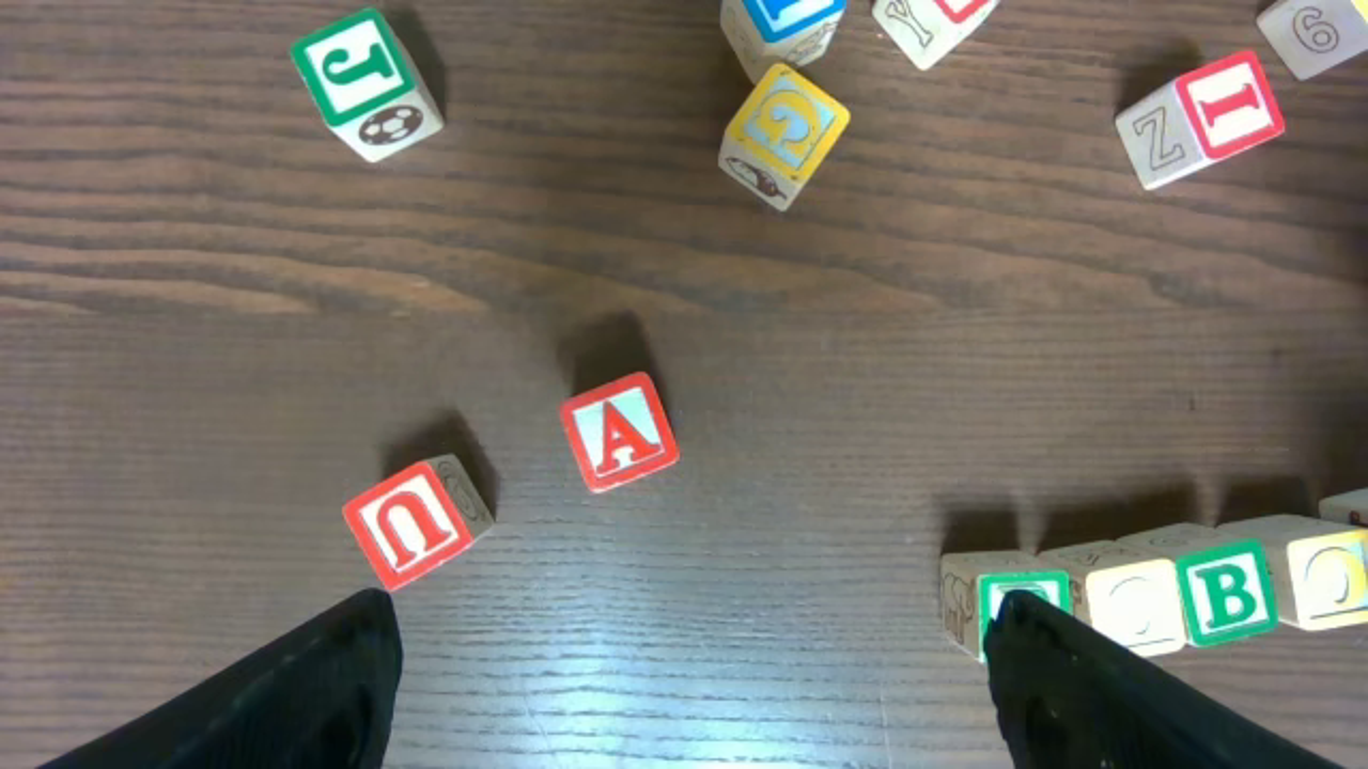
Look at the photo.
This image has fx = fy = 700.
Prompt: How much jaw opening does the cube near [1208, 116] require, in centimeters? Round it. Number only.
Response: 3

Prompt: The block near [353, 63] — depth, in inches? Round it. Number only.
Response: 8

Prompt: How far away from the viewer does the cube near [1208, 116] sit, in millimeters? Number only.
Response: 224

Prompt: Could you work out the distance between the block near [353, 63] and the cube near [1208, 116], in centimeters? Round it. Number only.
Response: 27

